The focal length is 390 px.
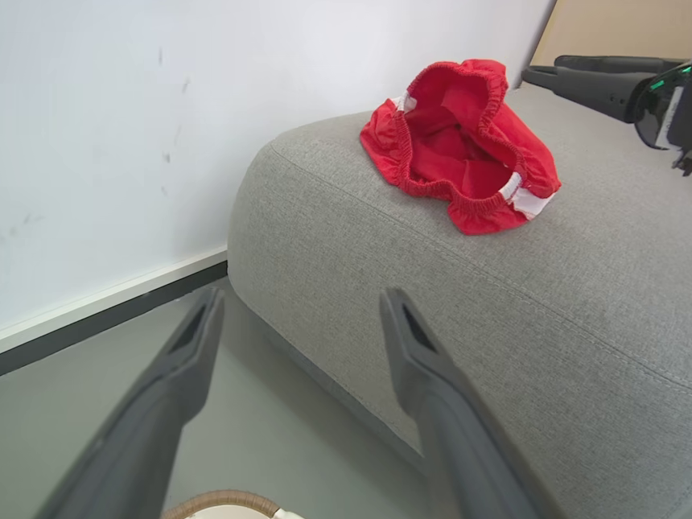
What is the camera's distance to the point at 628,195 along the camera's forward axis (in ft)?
1.58

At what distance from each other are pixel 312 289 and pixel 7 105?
35.4cm

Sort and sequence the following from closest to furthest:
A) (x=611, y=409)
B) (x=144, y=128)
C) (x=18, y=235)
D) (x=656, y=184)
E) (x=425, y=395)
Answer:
(x=425, y=395) → (x=611, y=409) → (x=18, y=235) → (x=144, y=128) → (x=656, y=184)

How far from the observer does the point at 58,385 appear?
454 millimetres

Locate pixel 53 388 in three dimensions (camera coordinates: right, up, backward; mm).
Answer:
(-382, -168, -449)

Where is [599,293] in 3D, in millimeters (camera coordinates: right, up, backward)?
(206, -28, -334)

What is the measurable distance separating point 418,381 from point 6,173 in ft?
1.52

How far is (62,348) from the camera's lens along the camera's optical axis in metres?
0.49

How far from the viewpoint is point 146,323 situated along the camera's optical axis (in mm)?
569

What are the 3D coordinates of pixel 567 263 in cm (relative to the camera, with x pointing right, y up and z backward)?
(18.8, -0.4, -35.1)

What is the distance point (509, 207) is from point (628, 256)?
12.0 cm

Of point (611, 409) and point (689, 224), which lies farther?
point (689, 224)

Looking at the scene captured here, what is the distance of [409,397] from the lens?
0.342 feet

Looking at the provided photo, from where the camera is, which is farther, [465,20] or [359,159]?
[465,20]

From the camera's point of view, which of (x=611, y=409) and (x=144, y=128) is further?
(x=144, y=128)

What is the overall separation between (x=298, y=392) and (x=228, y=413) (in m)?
0.11

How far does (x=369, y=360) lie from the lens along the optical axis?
0.41 metres

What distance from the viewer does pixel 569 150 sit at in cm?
57.0

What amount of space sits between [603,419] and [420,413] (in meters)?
0.29

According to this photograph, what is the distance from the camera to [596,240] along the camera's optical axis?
1.250 feet

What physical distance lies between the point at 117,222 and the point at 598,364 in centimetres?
54.2

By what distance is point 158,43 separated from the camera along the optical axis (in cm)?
42.7

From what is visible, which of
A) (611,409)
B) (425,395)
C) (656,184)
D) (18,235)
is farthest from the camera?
(656,184)
